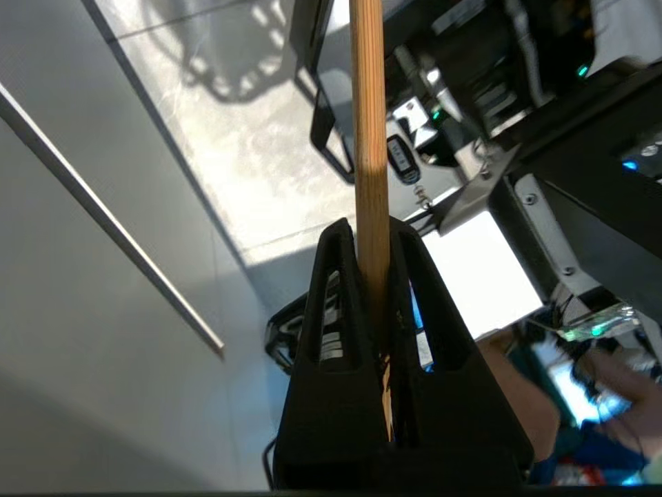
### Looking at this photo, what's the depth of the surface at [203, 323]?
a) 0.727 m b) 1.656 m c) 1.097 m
a

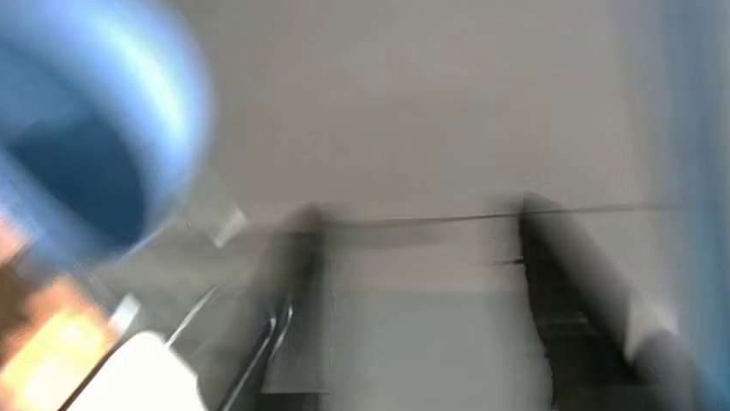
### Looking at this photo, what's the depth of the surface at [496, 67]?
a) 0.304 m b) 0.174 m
a

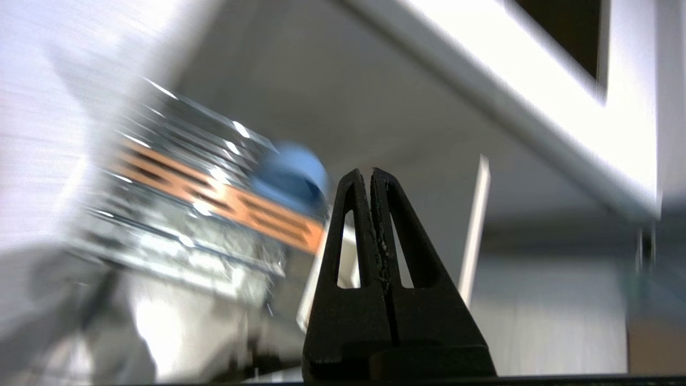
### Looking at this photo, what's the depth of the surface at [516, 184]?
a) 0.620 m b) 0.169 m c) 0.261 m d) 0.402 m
a

